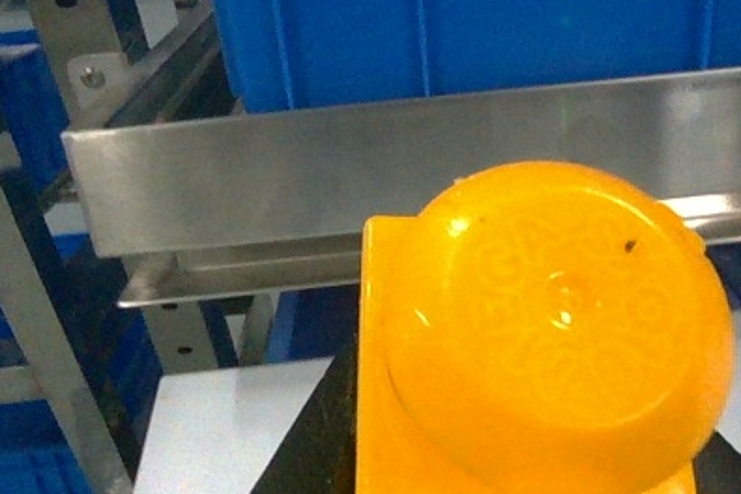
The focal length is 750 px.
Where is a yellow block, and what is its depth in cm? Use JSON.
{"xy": [547, 358], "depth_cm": 6.2}
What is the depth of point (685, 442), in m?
0.065
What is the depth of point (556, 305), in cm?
6.4
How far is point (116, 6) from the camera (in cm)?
47.5
